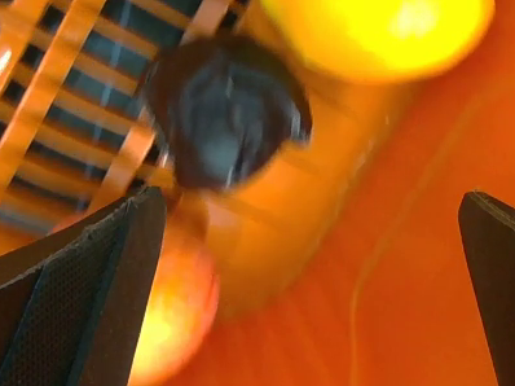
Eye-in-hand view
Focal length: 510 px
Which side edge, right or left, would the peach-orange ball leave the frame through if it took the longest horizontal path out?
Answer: right
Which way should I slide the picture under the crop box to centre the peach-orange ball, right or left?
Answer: right
